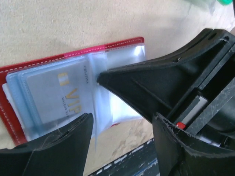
Query: Quick one: depth of the spot at (151,138)? Report lengths in cm. A rough figure will do. Leave out the unit.
Result: 30
Query: Give the depth of the grey VIP card at (60,95) relative to the camera. Report lengths in cm. A rough figure will do. Leave out the unit.
Result: 15
Query: how far away is the spot at (91,43) from the grey VIP card at (60,95)
Report lengths in cm. A rough figure will do. Leave out the unit.
Result: 6
Query: Order the spot at (62,75) and the spot at (183,7) by distance to the camera: which is closest?
Result: spot at (62,75)
Query: Depth estimate for the spot at (161,158), please. Report lengths in cm. A rough figure will do. Leave out the unit.
Result: 10
Query: The spot at (183,7) and the spot at (62,75): distance? Report lengths in cm. A rough figure will do. Leave out the unit.
Result: 20
